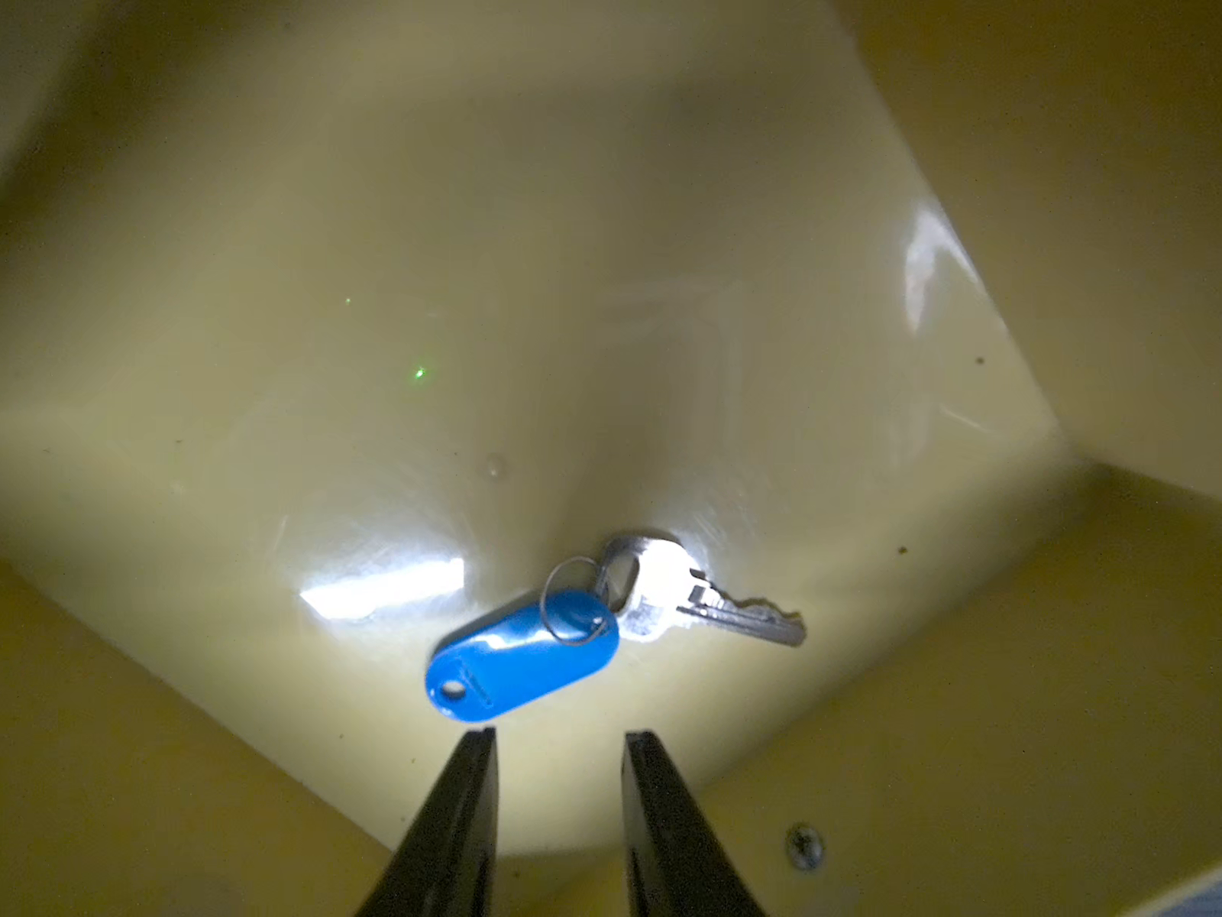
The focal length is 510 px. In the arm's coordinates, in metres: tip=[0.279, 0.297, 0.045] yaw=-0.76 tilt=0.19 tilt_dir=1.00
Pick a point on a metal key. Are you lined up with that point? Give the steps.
Metal key: at (674, 597)
Going straight down, the gripper lands at: (579, 666)
Offset right in the image ≈ 0.022 m
Offset up in the image ≈ 0.015 m
Image right, in the arm's axes = (cos(yaw), sin(yaw)) = (cos(-0.76), sin(-0.76)) = (0.725, -0.689)
Image up, in the arm's axes = (-sin(yaw), cos(yaw)) = (0.689, 0.725)
Move = offset right · image right + offset up · image up = 0.022 · (0.725, -0.689) + 0.015 · (0.689, 0.725) = (0.026, -0.004) m
Target = tip + move = (0.279, 0.297) + (0.026, -0.004) = (0.305, 0.293) m
Length of the move = √(0.026² + (-0.004)²) = 0.026 m
Lined up (within 0.02 m)? 0.026 ≥ 0.02, so no
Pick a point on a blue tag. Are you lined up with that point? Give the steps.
Blue tag: at (501, 666)
Going straight down, the gripper lands at: (579, 666)
Offset right in the image ≈ -0.018 m
Offset up in the image ≈ 0.000 m
Image right, in the arm's axes = (cos(yaw), sin(yaw)) = (cos(-0.76), sin(-0.76)) = (0.725, -0.689)
Image up, in the arm's axes = (-sin(yaw), cos(yaw)) = (0.689, 0.725)
Move = offset right · image right + offset up · image up = -0.018 · (0.725, -0.689) + 0.000 · (0.689, 0.725) = (-0.013, 0.012) m
Target = tip + move = (0.279, 0.297) + (-0.013, 0.012) = (0.266, 0.309) m
Length of the move = √((-0.013)² + 0.012²) = 0.018 m
Lined up (within 0.02 m)? 0.018 < 0.02, so yes
